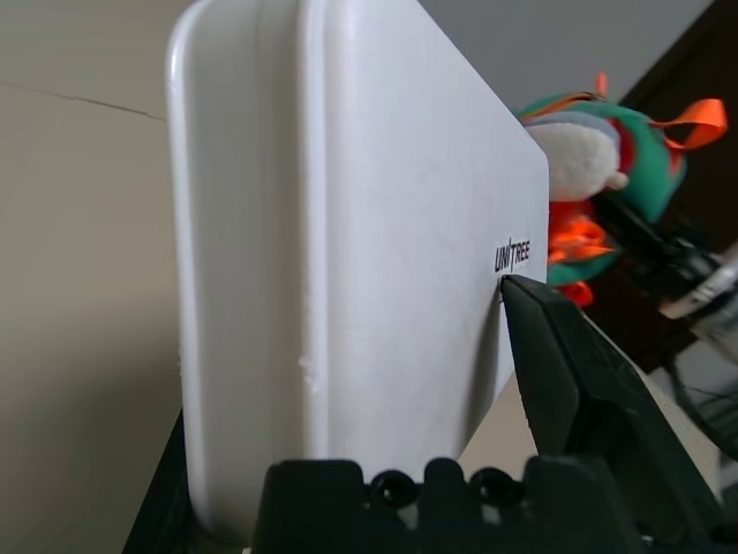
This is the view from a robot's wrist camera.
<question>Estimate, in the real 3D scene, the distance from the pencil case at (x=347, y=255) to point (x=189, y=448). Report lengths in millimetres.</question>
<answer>40 mm</answer>
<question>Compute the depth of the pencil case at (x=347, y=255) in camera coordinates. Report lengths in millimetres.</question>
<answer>65 mm</answer>
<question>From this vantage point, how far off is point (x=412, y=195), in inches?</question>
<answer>3.2 in</answer>
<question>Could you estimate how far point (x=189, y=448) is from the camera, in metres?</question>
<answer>0.073 m</answer>
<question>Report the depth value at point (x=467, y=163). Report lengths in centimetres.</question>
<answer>10.6 cm</answer>
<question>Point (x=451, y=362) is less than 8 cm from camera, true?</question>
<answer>No</answer>
